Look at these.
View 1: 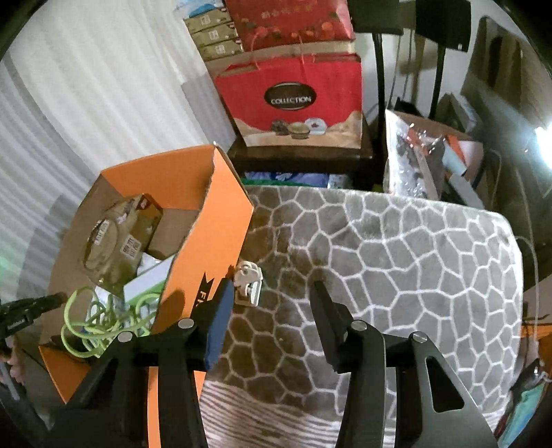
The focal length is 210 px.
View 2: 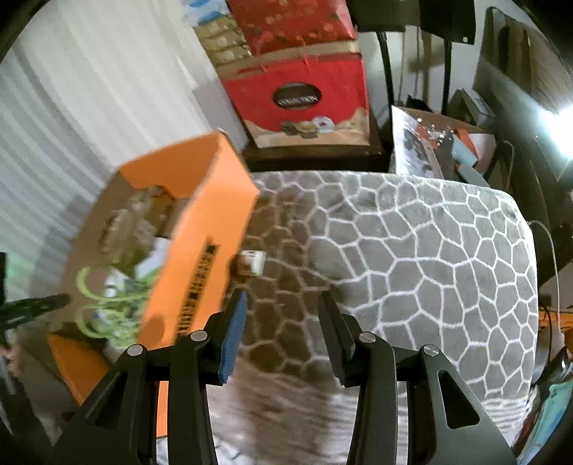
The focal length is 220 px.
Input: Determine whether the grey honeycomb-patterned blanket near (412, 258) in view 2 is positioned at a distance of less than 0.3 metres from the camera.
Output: Yep.
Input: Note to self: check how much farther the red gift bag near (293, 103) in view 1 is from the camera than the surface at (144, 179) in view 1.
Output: It's 0.197 metres farther away.
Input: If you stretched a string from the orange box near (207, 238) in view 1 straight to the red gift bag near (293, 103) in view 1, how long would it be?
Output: Around 0.410 metres, point to point.
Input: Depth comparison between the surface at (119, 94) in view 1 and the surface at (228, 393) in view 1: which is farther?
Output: The surface at (119, 94) in view 1, I'd say.
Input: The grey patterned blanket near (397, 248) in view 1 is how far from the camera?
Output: I'd say 0.179 metres.
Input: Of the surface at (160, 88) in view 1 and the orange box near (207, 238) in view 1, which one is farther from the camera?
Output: The farther one is the surface at (160, 88) in view 1.
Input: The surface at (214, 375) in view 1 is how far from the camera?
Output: Looks like 0.161 metres.
